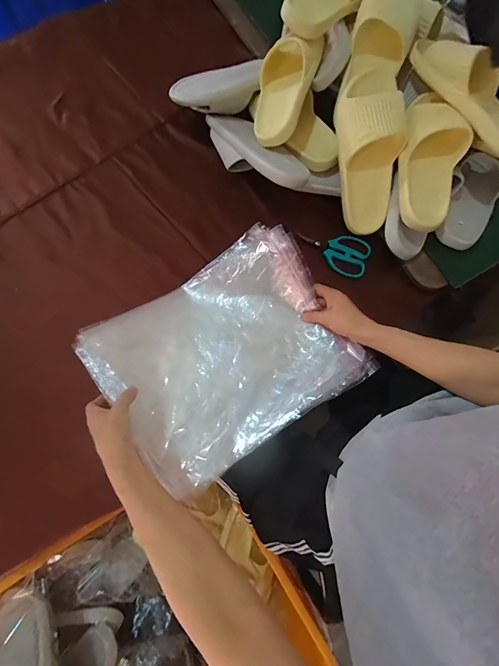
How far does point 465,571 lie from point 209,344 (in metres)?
0.44

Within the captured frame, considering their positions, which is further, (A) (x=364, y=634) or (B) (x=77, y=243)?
(B) (x=77, y=243)

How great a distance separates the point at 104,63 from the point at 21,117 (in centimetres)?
22.2

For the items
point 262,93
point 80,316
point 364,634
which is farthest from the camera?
point 262,93

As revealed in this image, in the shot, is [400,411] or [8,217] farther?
[8,217]

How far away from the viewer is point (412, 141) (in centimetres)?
53.9

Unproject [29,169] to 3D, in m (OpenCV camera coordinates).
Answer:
(-0.446, -0.331, 0.635)

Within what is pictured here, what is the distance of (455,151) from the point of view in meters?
0.53

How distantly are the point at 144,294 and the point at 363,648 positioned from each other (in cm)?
54.4

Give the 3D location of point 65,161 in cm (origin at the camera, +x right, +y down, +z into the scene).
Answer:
(-37.9, -35.4, 64.5)

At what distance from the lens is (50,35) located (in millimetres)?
696

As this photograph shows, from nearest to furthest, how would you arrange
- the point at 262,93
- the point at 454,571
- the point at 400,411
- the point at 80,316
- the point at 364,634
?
the point at 454,571 < the point at 364,634 < the point at 400,411 < the point at 80,316 < the point at 262,93

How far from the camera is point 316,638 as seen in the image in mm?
568

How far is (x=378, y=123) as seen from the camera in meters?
0.51

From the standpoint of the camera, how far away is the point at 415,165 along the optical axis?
0.54 meters

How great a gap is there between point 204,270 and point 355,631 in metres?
0.51

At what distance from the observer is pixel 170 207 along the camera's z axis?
24.81 inches

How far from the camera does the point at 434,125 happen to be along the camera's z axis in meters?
0.54

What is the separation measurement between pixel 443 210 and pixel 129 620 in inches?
41.41

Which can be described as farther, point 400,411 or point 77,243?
point 77,243

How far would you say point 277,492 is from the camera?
20.30 inches

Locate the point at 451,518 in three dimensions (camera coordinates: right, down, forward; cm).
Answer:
(15.7, 14.4, 24.4)

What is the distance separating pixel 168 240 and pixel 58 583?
76.1cm
